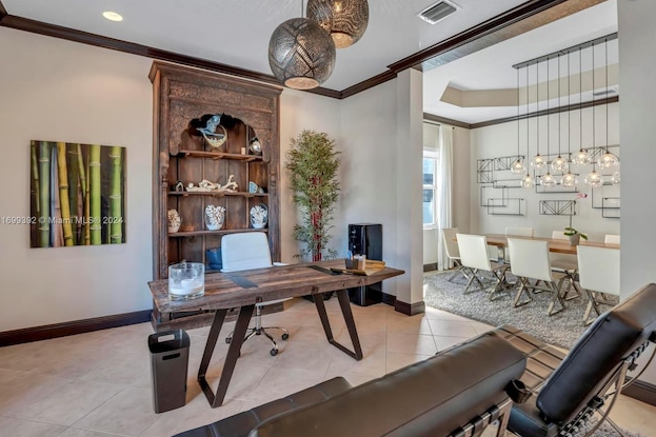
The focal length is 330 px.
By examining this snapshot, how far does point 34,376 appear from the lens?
2.46m

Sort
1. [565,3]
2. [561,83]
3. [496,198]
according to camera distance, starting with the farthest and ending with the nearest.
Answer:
[496,198], [561,83], [565,3]

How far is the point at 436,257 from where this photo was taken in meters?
6.75

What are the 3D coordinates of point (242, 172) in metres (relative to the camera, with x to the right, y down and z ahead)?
(-1.11, -0.60, 4.29)

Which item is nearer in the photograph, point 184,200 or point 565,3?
point 565,3

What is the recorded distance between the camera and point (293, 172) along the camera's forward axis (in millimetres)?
4501

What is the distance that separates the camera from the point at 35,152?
3.03 m

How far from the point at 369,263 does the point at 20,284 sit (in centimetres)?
324

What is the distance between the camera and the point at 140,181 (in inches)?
140

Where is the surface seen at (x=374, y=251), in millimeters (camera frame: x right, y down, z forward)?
(615, 434, 4381)

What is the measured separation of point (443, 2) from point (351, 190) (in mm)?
2620

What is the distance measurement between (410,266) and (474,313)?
95 centimetres

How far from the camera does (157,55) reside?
11.8 feet

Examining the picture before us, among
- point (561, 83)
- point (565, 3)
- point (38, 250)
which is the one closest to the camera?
point (565, 3)

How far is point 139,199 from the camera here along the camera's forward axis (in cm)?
356

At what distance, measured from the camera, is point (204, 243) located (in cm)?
399

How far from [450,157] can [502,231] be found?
194 cm

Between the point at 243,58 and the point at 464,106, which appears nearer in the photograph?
the point at 243,58

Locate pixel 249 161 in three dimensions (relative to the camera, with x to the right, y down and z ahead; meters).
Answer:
(-1.03, -0.74, 4.29)

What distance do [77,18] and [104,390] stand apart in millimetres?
3159

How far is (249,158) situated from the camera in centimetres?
407

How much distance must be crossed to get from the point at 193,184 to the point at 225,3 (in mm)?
1924

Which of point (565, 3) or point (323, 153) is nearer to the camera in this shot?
point (565, 3)
